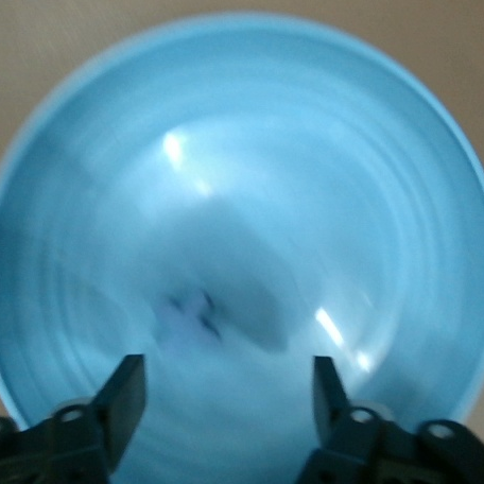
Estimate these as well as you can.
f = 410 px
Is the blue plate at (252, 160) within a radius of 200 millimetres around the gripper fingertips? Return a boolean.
true
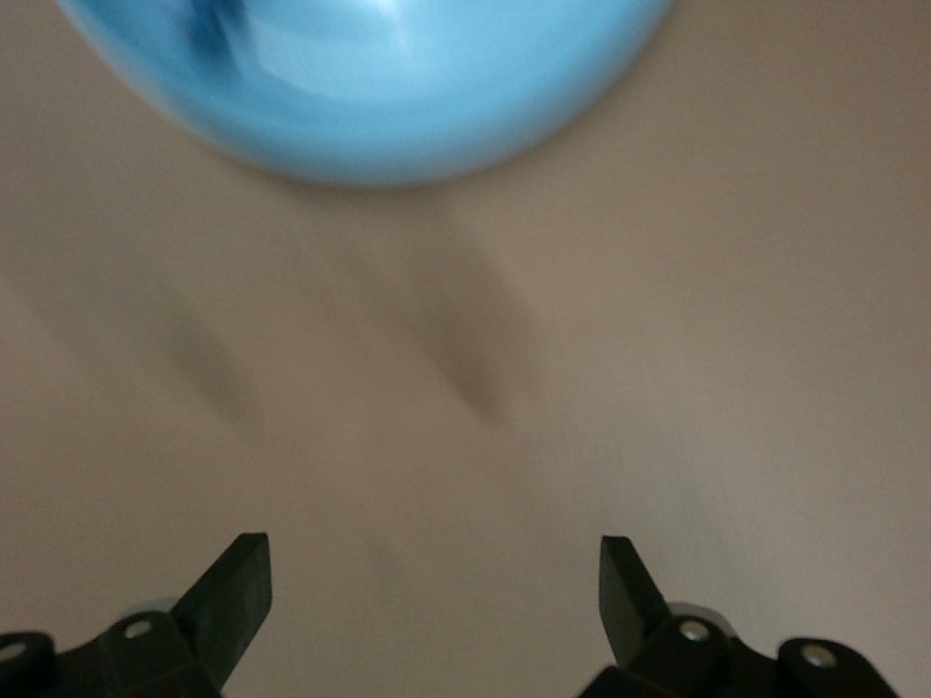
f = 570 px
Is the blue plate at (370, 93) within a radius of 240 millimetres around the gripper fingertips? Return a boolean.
true
